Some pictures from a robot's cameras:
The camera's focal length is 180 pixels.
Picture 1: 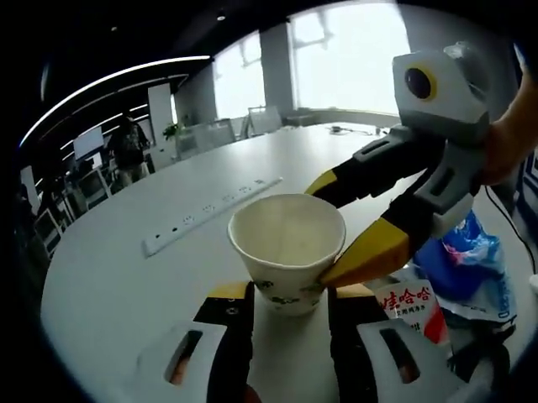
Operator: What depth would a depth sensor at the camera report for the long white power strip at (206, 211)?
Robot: 0.283 metres.
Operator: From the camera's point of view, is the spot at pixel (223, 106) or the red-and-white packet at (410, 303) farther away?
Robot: The spot at pixel (223, 106).
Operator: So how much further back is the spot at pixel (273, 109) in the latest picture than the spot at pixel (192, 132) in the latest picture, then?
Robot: 0.417 metres.
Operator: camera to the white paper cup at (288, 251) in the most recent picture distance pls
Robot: 0.128 metres.
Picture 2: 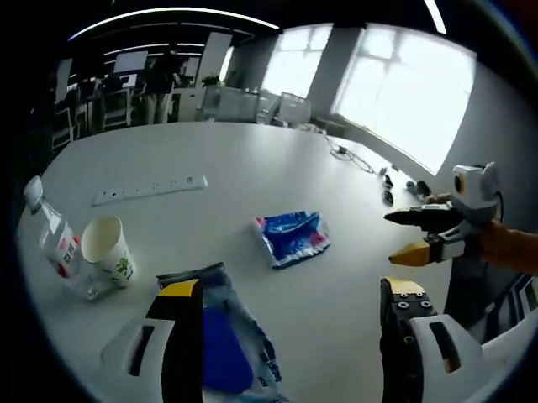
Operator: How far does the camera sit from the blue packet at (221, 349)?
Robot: 0.140 metres.
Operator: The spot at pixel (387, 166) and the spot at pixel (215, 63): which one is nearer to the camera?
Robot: The spot at pixel (387, 166).
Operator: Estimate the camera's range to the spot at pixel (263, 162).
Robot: 0.558 metres.
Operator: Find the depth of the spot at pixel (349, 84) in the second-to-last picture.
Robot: 1.790 metres.
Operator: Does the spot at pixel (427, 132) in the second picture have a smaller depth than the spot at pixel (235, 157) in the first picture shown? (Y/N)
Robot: N.
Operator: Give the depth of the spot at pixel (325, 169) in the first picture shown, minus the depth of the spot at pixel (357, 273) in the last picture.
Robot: 0.104 metres.
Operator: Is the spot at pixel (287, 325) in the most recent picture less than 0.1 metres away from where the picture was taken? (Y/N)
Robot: N.
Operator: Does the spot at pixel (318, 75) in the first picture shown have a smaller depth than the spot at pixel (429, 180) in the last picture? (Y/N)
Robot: N.
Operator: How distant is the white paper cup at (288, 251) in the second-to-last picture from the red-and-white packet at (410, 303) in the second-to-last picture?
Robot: 0.091 metres.
